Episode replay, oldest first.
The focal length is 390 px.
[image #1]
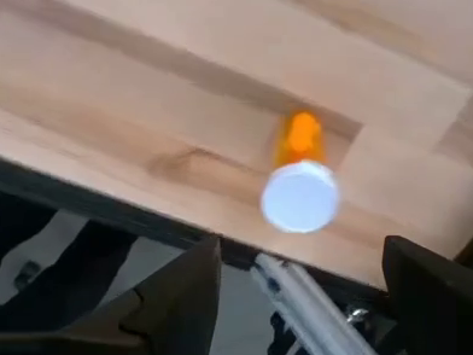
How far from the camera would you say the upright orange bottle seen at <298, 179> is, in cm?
13.4
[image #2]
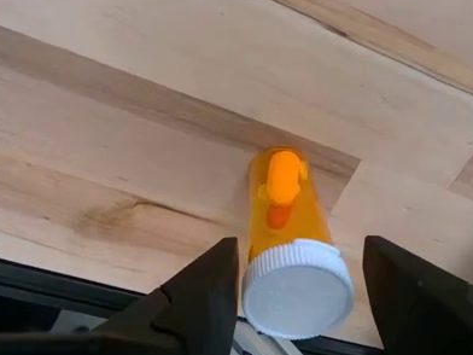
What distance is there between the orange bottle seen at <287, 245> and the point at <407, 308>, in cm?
2.8
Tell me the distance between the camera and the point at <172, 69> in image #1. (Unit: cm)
18.5
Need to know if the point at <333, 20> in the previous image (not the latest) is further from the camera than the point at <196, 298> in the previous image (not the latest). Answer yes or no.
Yes
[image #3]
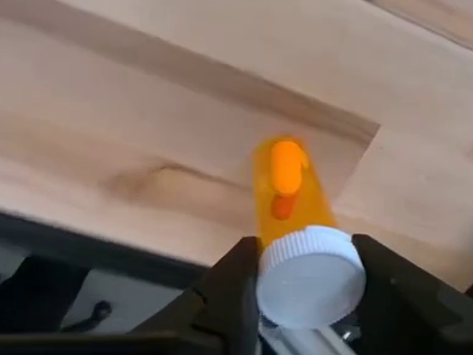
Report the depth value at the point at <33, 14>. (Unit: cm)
13.0
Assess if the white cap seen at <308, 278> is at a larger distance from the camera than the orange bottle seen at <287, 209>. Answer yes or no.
No
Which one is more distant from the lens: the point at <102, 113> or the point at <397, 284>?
point at <102, 113>
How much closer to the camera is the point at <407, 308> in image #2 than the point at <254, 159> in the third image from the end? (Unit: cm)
12.8
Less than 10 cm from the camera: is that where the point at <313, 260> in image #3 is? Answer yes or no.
Yes
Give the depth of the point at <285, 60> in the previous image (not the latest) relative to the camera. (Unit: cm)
12.3
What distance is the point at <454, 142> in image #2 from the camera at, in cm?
13.6
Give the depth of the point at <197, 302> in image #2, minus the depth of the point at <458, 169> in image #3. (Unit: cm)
-8.4
